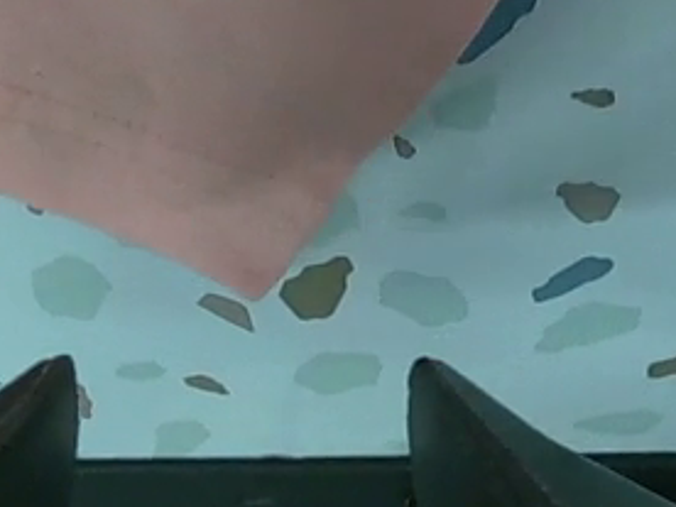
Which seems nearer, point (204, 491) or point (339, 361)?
point (339, 361)

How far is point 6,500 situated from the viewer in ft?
0.34

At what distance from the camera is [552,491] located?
9.3cm

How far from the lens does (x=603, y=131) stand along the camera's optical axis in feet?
0.49

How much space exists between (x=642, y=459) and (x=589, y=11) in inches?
4.75

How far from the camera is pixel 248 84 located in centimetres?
14.7

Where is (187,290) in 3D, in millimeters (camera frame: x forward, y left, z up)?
(187, 30, -7)

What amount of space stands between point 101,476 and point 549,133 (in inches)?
6.07

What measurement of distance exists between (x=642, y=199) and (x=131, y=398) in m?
0.12

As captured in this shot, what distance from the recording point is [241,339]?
0.20 meters

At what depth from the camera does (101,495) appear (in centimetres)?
25.4

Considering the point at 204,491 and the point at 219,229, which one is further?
the point at 204,491

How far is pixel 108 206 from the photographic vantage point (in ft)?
0.56

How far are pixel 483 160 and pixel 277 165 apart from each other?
0.03m

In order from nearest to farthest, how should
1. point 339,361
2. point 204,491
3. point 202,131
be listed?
point 202,131 < point 339,361 < point 204,491

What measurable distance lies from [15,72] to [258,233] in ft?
0.17

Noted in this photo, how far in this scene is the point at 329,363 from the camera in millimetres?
202

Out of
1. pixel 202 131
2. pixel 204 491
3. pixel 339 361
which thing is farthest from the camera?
pixel 204 491

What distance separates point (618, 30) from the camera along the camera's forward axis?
136mm

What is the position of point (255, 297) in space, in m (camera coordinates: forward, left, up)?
(0.187, 0.016, -0.009)

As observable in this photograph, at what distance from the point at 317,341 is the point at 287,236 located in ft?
0.11

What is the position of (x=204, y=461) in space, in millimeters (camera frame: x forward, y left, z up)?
(239, 34, -52)
